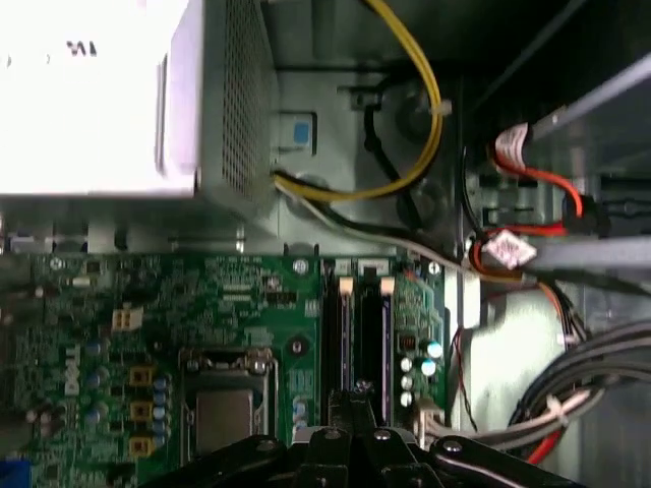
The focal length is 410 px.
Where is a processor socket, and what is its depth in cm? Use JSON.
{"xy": [229, 386], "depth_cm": 21.3}
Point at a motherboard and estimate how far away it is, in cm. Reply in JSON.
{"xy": [145, 361], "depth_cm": 21.7}
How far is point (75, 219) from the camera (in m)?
0.127
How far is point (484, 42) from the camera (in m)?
0.197
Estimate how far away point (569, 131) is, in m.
0.153
